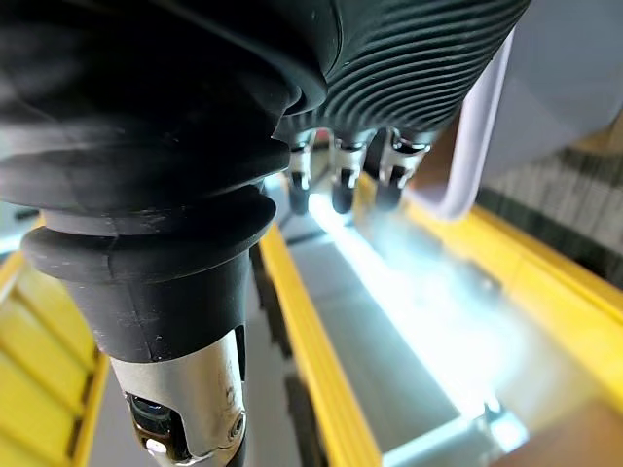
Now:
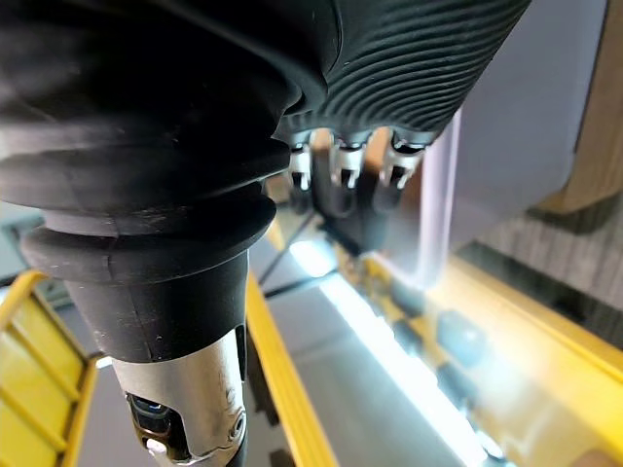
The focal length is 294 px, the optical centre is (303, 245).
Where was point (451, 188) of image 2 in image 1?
[490, 111]
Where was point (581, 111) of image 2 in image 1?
out of view
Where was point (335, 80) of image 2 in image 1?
on the gripper
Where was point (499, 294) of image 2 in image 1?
[521, 245]
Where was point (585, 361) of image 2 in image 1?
[602, 313]
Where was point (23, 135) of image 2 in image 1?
on the gripper
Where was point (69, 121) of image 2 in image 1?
on the gripper
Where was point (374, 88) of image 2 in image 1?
on the gripper
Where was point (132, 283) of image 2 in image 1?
on the gripper
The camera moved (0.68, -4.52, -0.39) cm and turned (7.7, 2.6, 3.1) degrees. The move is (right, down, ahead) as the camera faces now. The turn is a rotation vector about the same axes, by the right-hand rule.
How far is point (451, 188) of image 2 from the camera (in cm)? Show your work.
In image 1: (490, 111)
Lens distortion: small
Corrected for the turn = (490, 111) rotated by (-7.7, -2.6, -3.1) degrees = (457, 150)
Disparity in y = 150 - 188 = -38 px
Pixels from centre = 150 - 245 = -95 px
Depth = (focal length * move down - pixels from centre * move ahead) / disparity = (294 * (-4.52) - (-95) * (-0.39)) / (-38) = (-1328.88 - 37.05) / (-38) = -1365.93 / (-38) = 35.9 cm
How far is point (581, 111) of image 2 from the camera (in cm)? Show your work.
In image 1: out of view, so can't triangulate
Estimated depth ~ 44.4 cm
